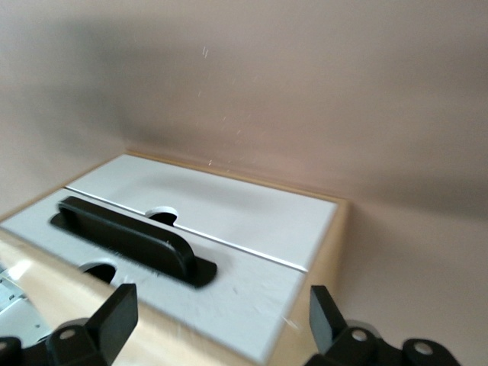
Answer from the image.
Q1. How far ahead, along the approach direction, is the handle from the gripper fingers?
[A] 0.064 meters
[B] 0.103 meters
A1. [B] 0.103 meters

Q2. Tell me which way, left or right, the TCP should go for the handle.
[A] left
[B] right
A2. [A] left

